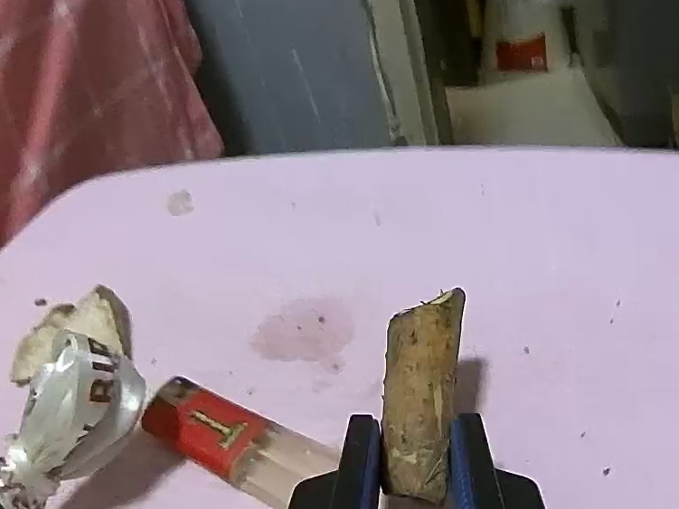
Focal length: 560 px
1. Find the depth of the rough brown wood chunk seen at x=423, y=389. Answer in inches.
5.0 inches
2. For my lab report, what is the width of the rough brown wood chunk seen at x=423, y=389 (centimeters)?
1.7 centimeters
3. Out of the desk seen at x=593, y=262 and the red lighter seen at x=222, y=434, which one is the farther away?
The desk
